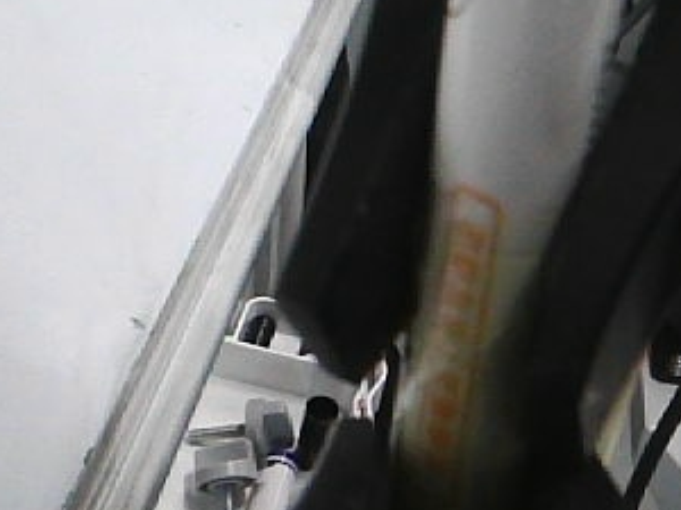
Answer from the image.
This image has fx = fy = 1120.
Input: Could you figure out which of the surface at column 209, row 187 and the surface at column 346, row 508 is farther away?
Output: the surface at column 209, row 187
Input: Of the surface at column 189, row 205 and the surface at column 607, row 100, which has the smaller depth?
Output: the surface at column 607, row 100
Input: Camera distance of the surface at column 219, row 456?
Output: 18.9 inches
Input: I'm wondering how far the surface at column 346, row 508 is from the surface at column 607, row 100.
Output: 1.6 inches
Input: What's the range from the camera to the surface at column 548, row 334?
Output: 3.8 inches
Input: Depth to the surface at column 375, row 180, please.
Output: 4.1 inches
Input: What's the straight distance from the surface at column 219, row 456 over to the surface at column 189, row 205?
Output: 6.6 inches
